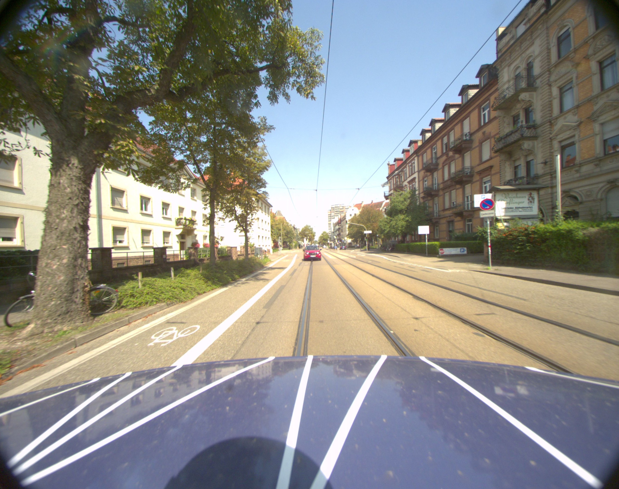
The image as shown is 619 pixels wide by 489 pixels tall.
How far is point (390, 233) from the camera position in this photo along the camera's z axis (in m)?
30.0

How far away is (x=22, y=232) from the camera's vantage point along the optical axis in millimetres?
11326

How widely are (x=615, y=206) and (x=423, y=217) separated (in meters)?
16.8

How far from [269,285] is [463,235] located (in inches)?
888

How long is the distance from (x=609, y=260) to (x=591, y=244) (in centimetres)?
77

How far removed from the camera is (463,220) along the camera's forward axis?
24.6 m

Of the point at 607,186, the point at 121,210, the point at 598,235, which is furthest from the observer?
the point at 121,210

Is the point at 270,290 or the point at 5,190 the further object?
the point at 5,190

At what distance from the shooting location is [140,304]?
18.7 ft

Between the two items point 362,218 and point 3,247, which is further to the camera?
point 362,218

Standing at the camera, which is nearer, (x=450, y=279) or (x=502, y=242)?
(x=450, y=279)

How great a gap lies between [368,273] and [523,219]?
1003 centimetres

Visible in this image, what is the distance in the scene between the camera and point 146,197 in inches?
782

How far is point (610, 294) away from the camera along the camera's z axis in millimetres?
6256

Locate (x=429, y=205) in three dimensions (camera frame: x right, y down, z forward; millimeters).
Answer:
(17293, -6008, 31651)

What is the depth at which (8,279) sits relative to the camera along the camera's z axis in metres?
6.95

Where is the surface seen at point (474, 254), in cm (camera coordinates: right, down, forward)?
(1472, 71, 1952)

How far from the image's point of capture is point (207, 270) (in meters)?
10.2

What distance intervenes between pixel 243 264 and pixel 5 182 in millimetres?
12213

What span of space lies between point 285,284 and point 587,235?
41.0ft

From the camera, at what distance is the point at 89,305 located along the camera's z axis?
492 centimetres

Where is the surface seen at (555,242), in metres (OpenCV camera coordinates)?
(10.87, -0.19, 9.67)

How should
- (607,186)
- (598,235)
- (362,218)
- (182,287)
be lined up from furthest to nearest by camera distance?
(362,218) → (607,186) → (598,235) → (182,287)
